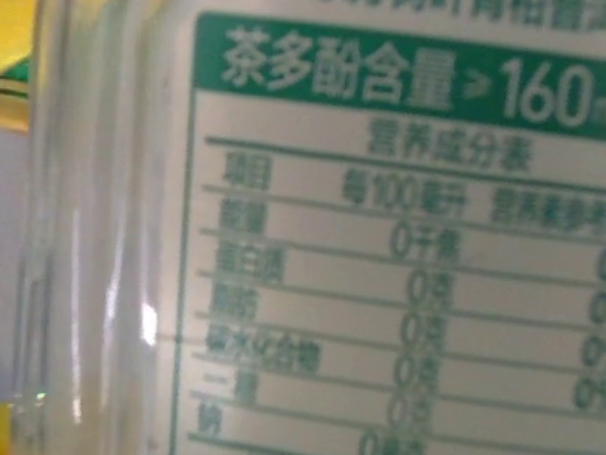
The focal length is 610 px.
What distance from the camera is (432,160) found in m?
0.052

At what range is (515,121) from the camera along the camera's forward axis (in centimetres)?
5.0

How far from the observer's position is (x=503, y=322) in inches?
2.15

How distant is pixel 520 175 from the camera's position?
2.03 inches

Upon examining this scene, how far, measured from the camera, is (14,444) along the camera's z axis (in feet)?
0.236

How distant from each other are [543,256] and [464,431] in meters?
0.018

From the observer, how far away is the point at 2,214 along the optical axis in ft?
0.973

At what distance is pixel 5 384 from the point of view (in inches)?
10.97

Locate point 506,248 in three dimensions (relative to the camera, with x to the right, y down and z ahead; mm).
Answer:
(18, 2, 53)

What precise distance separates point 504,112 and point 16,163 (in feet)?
0.973

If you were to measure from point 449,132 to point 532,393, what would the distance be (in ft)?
0.080

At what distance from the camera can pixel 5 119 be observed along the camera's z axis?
0.256 meters

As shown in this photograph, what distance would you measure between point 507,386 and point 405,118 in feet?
0.084

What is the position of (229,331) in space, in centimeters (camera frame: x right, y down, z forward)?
(-0.7, 1.0, 5.9)

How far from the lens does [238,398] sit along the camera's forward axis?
0.059 meters

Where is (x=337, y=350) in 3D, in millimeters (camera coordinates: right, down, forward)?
(3, 11, 57)
